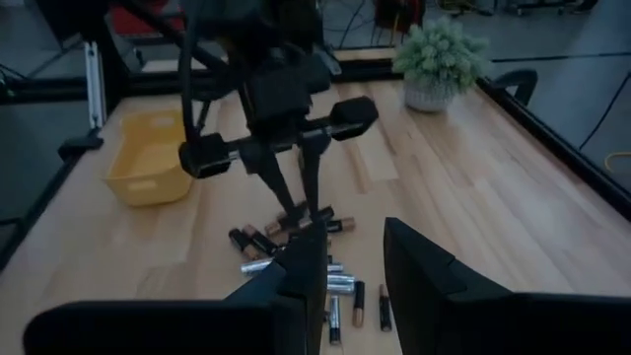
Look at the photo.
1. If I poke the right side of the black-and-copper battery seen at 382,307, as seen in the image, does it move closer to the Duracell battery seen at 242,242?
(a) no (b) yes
(b) yes
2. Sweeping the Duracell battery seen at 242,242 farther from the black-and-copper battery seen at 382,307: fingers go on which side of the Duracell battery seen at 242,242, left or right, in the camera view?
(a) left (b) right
(b) right
